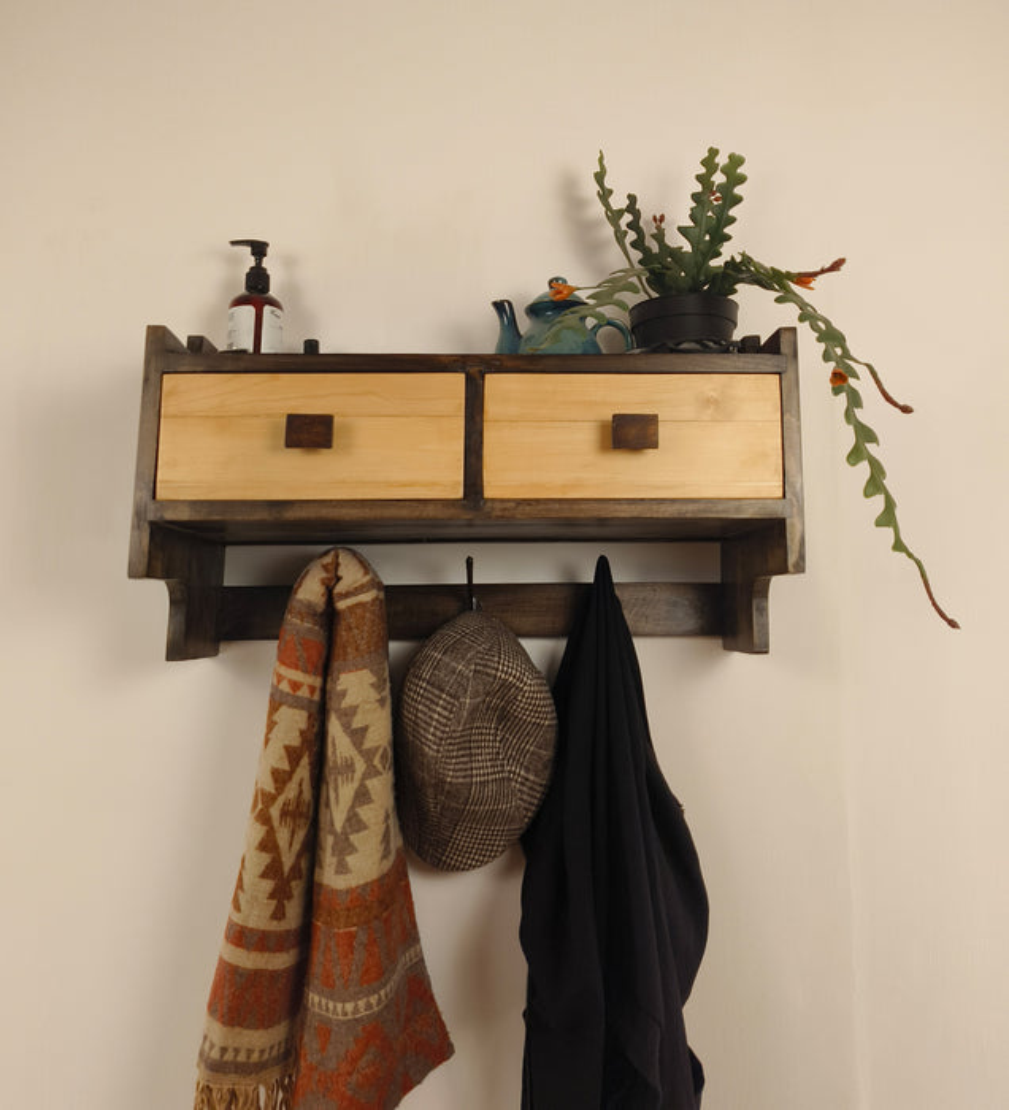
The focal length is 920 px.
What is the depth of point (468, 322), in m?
1.20
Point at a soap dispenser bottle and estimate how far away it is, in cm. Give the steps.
Position in the image: (256, 308)
Edges: (254, 240), (257, 352)
Span in pixels = √((257 - 254)² + (352 - 240)²) = 112 px
True span ≈ 13.2 cm
Distance = focal length × true span / span in pixels = 920 × 13.2 / 112 = 108.4 cm
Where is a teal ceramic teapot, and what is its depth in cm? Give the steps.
Position in the image: (546, 321)
Edges: (500, 324), (629, 332)
Span in pixels = √((629 - 500)² + (332 - 324)²) = 129 px
True span ≈ 15.1 cm
Distance = focal length × true span / span in pixels = 920 × 15.1 / 129 = 107.7 cm
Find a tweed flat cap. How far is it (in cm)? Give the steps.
Position in the image: (471, 744)
Edges: (459, 868), (484, 614)
Span in pixels = √((484 - 459)² + (868 - 614)²) = 255 px
True span ≈ 28.8 cm
Distance = focal length × true span / span in pixels = 920 × 28.8 / 255 = 103.9 cm
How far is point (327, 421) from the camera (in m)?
0.97
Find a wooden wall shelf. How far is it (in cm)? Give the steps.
Position in the image: (467, 478)
Edges: (138, 478), (800, 478)
Span in pixels = 800 - 138 = 662 px
True span ≈ 70.0 cm
Distance = focal length × true span / span in pixels = 920 × 70.0 / 662 = 97.3 cm
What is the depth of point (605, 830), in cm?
103.1
